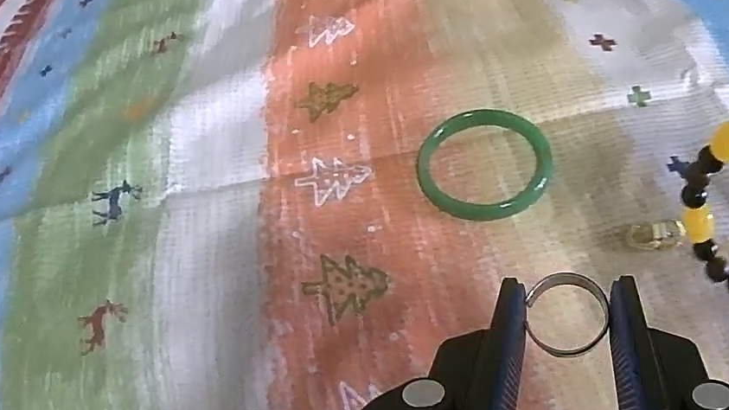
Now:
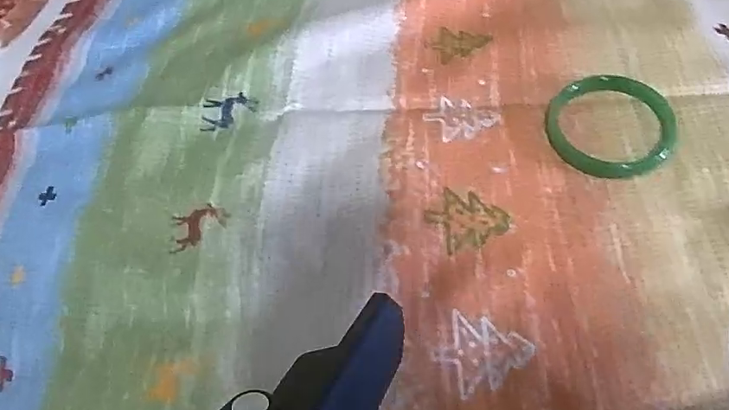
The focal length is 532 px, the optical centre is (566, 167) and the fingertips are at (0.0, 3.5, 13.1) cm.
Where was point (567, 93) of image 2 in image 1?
[436, 136]
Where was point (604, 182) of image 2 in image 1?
[482, 226]
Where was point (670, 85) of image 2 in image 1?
[544, 110]
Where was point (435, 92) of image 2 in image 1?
[306, 154]
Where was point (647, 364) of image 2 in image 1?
out of view
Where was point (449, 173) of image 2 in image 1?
[324, 239]
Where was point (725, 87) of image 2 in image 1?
[602, 103]
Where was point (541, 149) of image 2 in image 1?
[414, 199]
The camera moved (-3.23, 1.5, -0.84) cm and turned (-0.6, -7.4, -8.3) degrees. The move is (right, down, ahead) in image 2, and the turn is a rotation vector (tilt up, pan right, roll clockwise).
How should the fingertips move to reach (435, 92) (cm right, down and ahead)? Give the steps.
Same point in image 1: (306, 154)
Lens distortion: too large to triangulate
Estimated depth ≈ 30.4 cm
Right of the camera ≈ -7.7 cm
Down from the camera ≈ -4.4 cm
Offset = (right, down, depth) − fingertips = (-7.7, -4.4, 30.4) − (0.0, 3.5, 13.1) = (-7.7, -7.9, 17.3) cm
Between the fingers? no
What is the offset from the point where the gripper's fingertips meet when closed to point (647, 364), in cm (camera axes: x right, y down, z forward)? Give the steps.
Same point in image 1: out of view, so can't triangulate
Estimated depth ≈ 21.6 cm
Right of the camera ≈ 3.5 cm
Down from the camera ≈ 8.5 cm
Offset = (right, down, depth) − fingertips = (3.5, 8.5, 21.6) − (0.0, 3.5, 13.1) = (3.5, 5.0, 8.5) cm
Between the fingers? no
